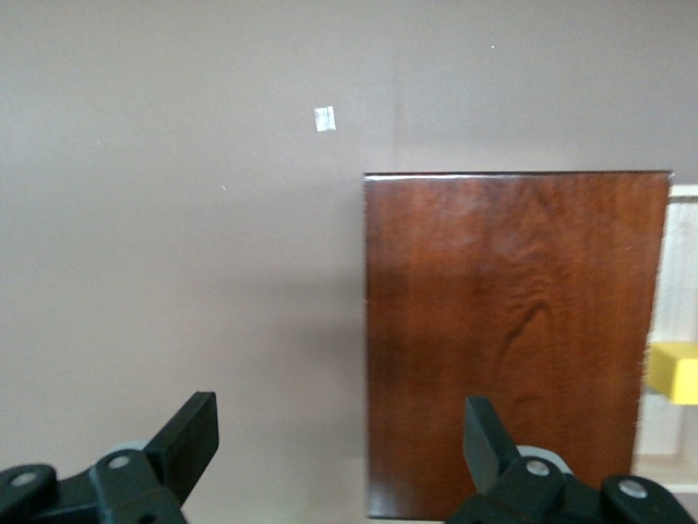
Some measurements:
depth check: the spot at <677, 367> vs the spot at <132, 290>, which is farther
The spot at <132, 290>.
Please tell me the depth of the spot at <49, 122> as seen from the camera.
58.0 centimetres.
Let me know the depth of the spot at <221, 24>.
54.2 centimetres.
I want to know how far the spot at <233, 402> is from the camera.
64.3 centimetres.
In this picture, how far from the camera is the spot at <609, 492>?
9.7 centimetres.
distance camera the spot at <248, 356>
62.7 centimetres.
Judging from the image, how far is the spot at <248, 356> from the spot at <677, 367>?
52.5 centimetres.
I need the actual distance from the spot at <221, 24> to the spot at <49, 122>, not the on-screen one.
27.8 centimetres.
